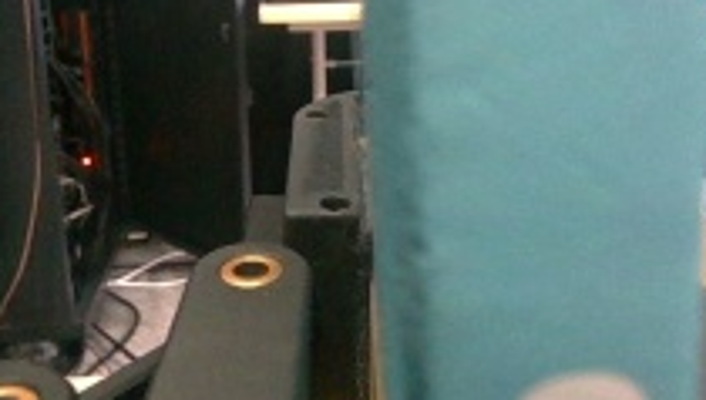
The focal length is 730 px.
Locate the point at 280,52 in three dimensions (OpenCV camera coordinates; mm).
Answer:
(-192, -392, 1900)

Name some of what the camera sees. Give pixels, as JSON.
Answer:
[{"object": "book", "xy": [536, 186]}]

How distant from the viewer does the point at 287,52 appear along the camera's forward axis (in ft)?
6.239

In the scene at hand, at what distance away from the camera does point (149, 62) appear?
1790mm

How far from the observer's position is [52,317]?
4.842 feet

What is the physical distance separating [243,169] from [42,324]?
518 millimetres

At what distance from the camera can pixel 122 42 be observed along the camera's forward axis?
1.864 metres

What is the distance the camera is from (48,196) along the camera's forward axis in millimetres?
1393

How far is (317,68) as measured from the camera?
171.8 centimetres

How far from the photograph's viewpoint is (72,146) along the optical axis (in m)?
1.848

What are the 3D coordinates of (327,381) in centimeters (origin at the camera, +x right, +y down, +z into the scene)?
(-0.3, 2.1, 9.0)

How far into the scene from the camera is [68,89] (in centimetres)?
180.3

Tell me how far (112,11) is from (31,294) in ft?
2.603

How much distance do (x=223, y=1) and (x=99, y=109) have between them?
1.936 ft

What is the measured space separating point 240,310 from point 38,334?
5.127ft
